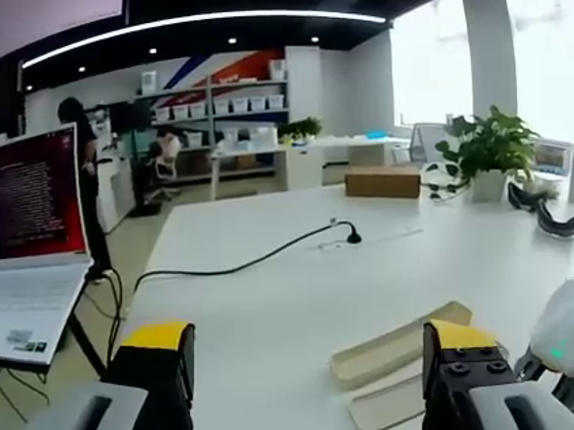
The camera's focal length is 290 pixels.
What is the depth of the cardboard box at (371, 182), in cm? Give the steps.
Actual size ≈ 29.7 cm
Opposite edges: (345, 182), (419, 182)
Apparent size = 419 − 345 = 74 px
Distance from the camera = focal length × actual size ÷ apparent size = 290 × 29.7 ÷ 74 = 116.4 cm
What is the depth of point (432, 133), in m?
2.174
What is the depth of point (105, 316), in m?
1.580
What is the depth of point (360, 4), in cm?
407.9
